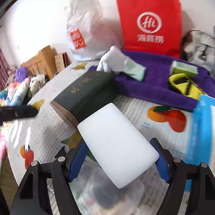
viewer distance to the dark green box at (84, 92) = 16.8 centimeters.
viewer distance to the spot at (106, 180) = 12.4 centimeters.
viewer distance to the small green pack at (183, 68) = 19.2 centimeters.
